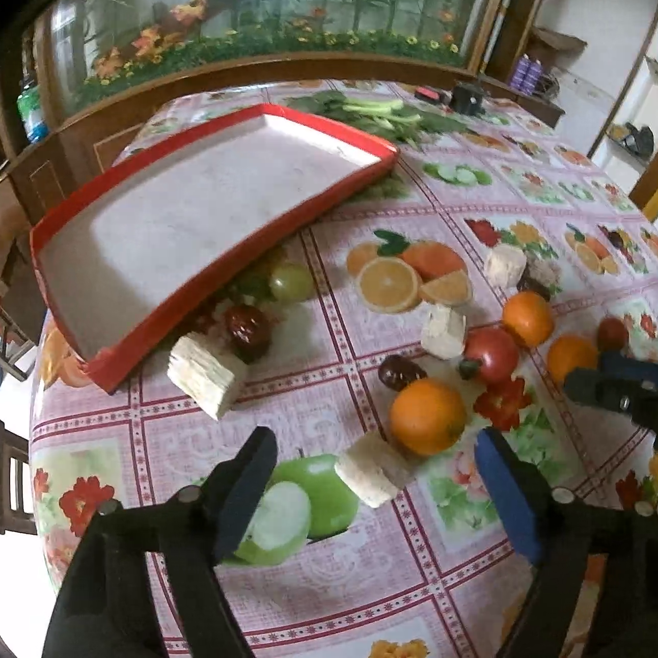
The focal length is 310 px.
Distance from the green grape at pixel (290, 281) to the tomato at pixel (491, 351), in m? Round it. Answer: 0.11
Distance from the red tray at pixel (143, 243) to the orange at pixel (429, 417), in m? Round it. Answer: 0.22
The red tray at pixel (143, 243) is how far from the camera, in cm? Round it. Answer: 17
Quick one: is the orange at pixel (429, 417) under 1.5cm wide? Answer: nope
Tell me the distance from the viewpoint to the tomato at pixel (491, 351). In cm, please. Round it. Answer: 16
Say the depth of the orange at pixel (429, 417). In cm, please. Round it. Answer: 13
